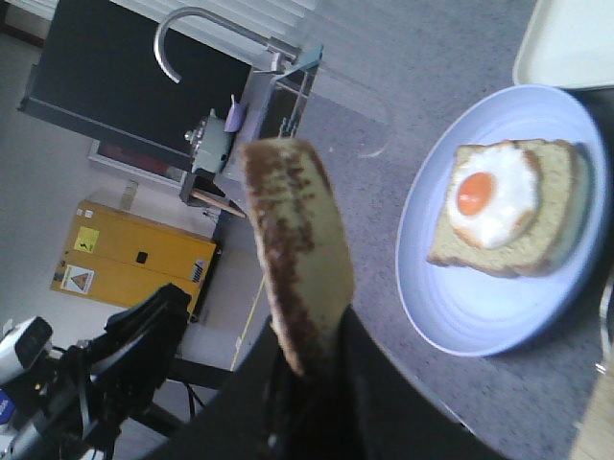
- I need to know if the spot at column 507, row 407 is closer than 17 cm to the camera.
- no
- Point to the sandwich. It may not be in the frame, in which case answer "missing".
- column 508, row 206
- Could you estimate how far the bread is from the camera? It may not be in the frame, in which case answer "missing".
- about 9.2 cm
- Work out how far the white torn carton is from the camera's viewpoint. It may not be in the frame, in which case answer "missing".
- missing
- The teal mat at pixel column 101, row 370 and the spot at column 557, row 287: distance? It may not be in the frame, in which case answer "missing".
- missing
